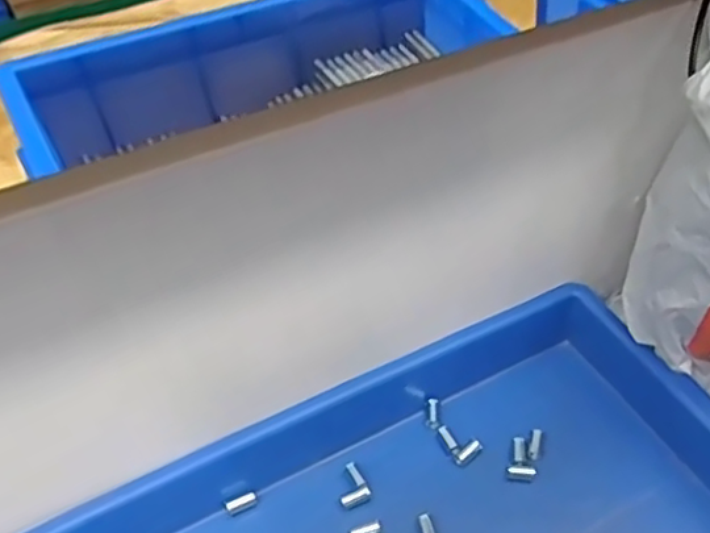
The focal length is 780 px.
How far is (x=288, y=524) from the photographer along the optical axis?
443mm

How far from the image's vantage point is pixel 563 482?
0.443 metres

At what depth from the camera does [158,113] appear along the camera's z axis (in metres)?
0.644

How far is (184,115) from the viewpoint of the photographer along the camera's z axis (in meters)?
0.649

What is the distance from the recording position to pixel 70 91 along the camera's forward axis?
2.004 ft

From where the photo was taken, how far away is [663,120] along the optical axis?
42.2 cm

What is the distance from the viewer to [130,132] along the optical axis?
645 millimetres

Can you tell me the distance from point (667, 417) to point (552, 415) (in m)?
0.071

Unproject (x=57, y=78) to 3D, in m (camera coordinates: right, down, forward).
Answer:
(-0.196, -0.122, 0.603)

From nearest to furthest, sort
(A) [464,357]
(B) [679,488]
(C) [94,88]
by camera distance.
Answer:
(B) [679,488], (A) [464,357], (C) [94,88]

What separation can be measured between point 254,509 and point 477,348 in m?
0.178

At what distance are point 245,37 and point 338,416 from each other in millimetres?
311

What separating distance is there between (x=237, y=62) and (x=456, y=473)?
14.53 inches

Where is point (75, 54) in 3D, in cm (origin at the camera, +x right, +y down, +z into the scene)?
(-18.3, -13.7, 59.9)

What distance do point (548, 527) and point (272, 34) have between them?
436mm

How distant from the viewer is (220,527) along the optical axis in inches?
17.68

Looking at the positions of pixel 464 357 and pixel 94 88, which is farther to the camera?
pixel 94 88

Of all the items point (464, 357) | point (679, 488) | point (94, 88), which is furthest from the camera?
point (94, 88)

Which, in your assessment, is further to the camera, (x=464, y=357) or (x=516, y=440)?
(x=464, y=357)

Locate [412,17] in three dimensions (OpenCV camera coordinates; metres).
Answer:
(0.052, -0.202, 0.687)

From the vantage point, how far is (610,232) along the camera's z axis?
482mm

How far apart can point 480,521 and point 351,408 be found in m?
0.118
